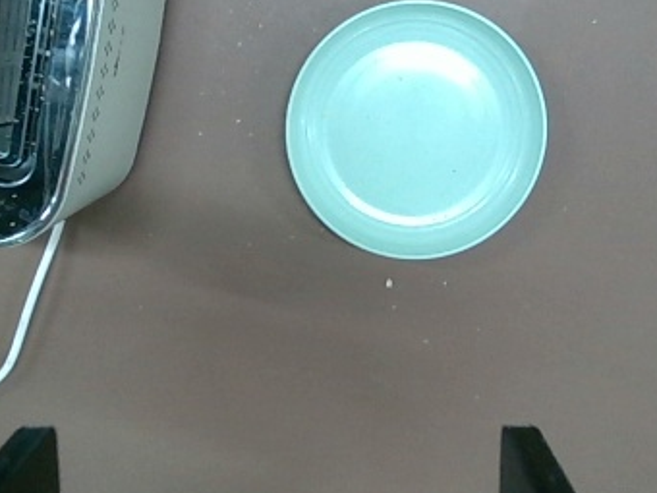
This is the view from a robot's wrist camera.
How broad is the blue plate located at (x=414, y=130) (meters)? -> ~0.198 metres
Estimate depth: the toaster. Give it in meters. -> ~0.411 metres
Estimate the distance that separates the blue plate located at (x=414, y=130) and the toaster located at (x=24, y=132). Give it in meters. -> ~0.293 metres
